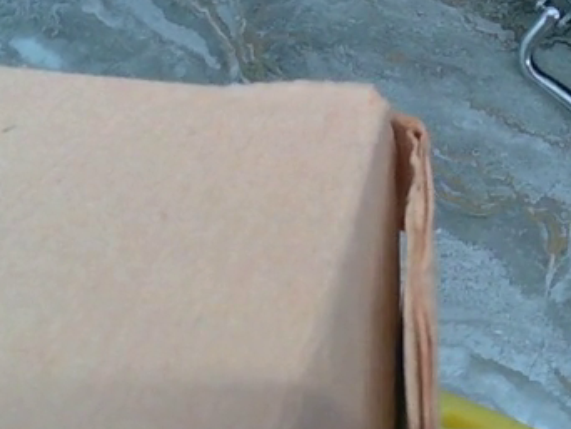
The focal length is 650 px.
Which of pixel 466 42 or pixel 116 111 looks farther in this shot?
pixel 466 42

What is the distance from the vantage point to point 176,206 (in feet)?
0.247

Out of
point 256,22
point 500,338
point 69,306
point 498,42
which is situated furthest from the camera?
point 256,22

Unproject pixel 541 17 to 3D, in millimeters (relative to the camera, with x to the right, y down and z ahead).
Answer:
(128, -99, 309)

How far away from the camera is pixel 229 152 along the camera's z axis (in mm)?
79

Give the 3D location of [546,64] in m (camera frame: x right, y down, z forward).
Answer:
(0.140, -0.081, 0.331)

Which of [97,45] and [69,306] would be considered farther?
[97,45]

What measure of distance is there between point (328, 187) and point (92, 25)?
0.337 metres

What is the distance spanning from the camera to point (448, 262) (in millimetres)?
323

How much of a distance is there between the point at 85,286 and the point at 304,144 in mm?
28

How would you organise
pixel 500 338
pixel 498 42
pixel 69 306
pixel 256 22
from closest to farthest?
pixel 69 306, pixel 500 338, pixel 498 42, pixel 256 22

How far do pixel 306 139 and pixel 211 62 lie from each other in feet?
0.967

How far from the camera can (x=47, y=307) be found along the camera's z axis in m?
0.069

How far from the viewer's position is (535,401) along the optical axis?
30.6 centimetres

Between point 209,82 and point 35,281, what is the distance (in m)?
0.299

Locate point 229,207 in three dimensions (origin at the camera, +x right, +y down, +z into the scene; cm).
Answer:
(-0.6, -0.1, 7.4)

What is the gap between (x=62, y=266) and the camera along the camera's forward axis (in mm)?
72

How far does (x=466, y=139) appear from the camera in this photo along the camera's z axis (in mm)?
332

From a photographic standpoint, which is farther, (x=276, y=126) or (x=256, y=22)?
(x=256, y=22)

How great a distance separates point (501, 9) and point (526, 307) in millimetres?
162

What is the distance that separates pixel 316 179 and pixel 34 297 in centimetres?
3.1

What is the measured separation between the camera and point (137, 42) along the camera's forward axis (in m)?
0.369

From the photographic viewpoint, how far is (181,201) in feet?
0.249
